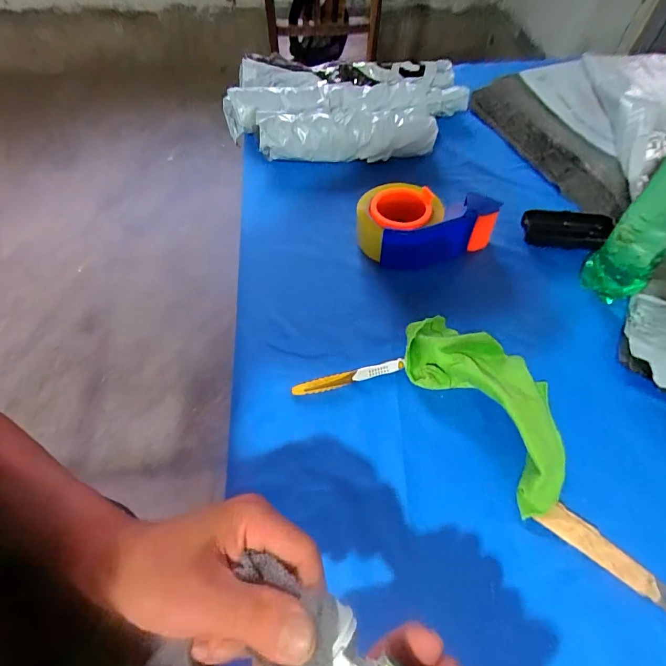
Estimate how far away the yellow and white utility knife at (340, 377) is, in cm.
38.3
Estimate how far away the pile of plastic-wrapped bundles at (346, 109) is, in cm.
61.8
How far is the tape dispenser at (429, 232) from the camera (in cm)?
47.7
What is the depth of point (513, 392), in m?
0.339
